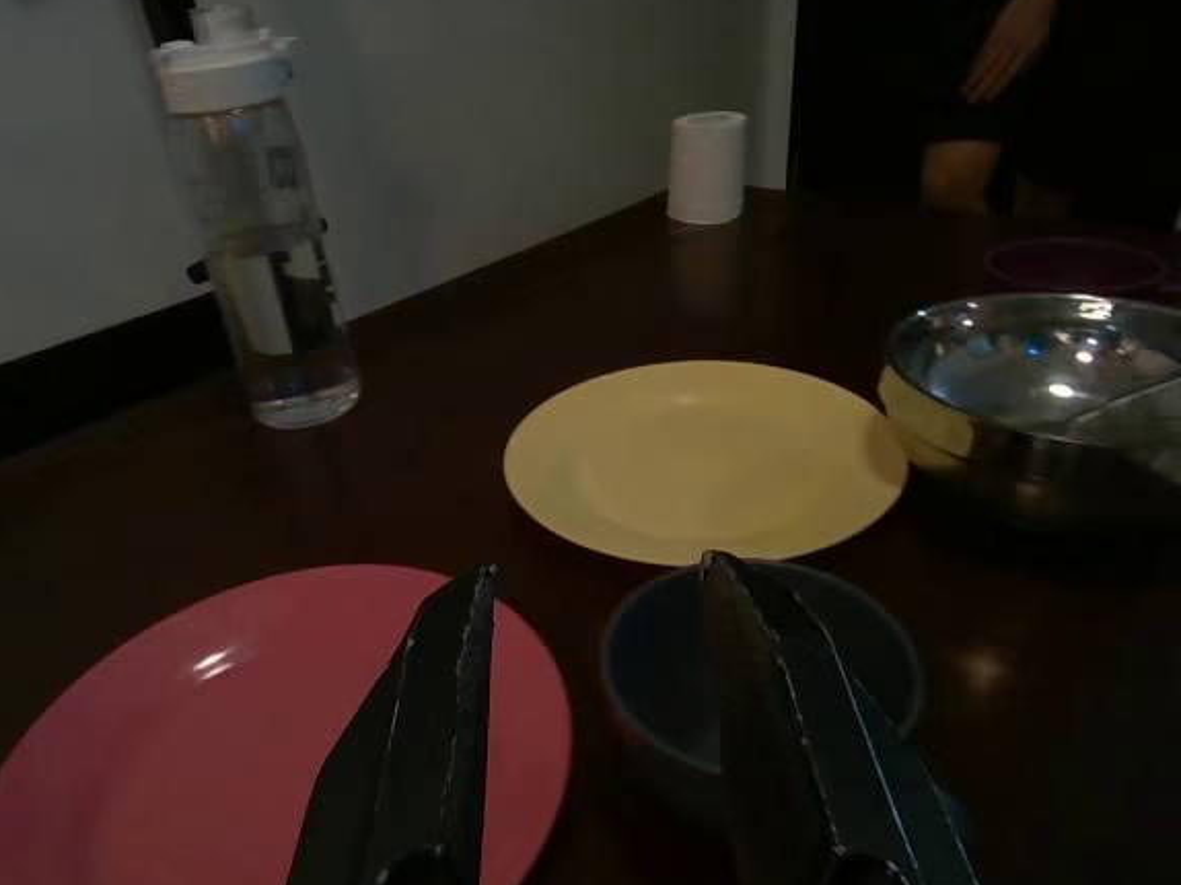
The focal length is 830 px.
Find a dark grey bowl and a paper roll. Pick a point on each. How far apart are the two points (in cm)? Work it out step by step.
Dark grey bowl: pixel (657, 676), depth ≈ 28.1 cm
Paper roll: pixel (708, 143), depth ≈ 78.6 cm
Difference across the image ≈ 40.0 cm
Depth difference = 78.6 - 28.1 = 50.5 cm
Distance = √(difference across the image² + depth difference²) = √(40.0² + 50.5²) = 64.4 cm
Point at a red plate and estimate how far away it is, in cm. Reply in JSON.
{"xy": [136, 830], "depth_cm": 27.7}
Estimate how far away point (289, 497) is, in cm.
45.9
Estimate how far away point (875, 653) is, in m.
0.243
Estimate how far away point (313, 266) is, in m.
0.492
